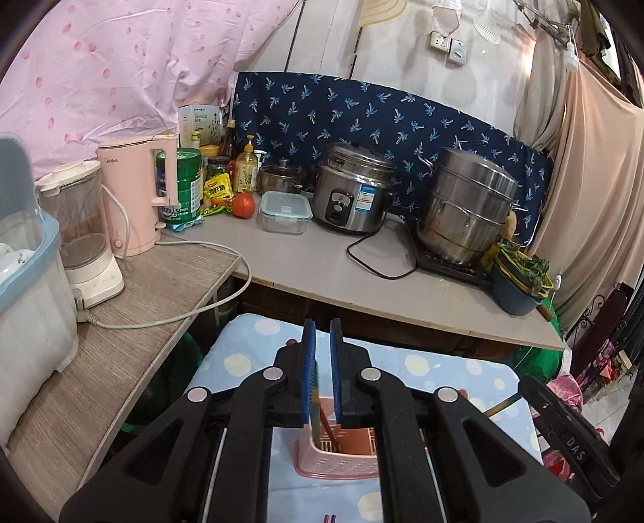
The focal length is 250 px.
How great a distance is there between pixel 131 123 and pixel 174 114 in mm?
257

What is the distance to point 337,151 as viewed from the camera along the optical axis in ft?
2.229

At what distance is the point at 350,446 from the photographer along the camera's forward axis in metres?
0.238

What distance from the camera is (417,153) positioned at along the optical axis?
2.795 ft

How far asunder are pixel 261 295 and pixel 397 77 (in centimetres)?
99.5

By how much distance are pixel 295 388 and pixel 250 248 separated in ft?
1.821

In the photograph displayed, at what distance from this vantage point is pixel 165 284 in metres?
0.381

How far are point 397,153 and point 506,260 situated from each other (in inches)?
22.26

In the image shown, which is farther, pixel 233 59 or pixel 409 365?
pixel 233 59

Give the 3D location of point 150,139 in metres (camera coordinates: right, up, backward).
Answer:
(-0.333, 0.235, -0.348)

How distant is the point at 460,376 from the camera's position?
0.411 metres

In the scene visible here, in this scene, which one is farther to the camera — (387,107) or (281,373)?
(387,107)

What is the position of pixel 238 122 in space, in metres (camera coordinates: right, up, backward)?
(-0.360, 0.593, -0.900)

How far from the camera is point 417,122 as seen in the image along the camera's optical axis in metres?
0.784

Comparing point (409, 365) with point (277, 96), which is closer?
point (409, 365)

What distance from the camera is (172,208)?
54.3 cm

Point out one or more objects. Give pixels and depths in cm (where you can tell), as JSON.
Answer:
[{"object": "pink perforated plastic utensil basket", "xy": [336, 458], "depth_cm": 16.9}, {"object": "slim green chopstick", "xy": [316, 419]}]

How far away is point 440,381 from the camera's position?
39.9cm
